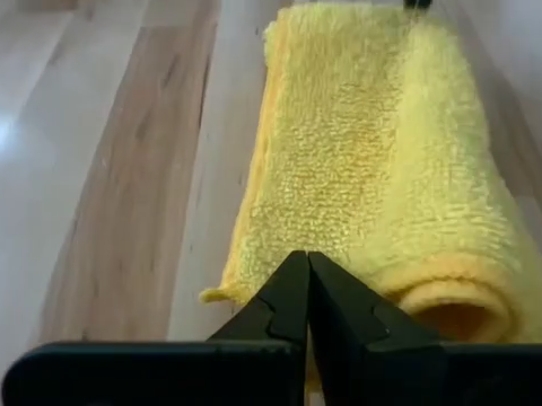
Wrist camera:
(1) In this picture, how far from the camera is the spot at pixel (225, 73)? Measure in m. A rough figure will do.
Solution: roughly 0.19 metres
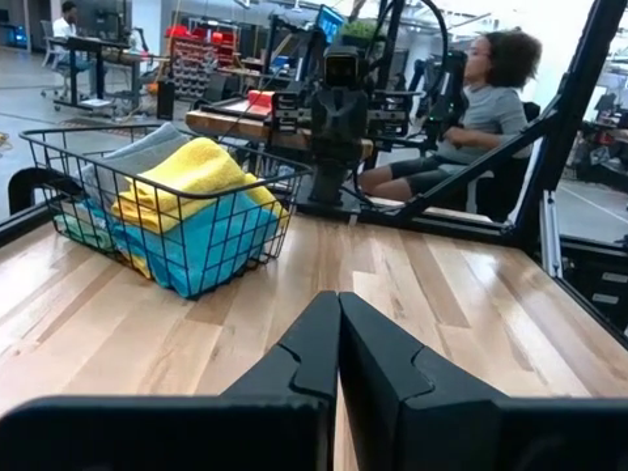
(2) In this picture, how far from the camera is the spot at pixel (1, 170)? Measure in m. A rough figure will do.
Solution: roughly 3.35 metres
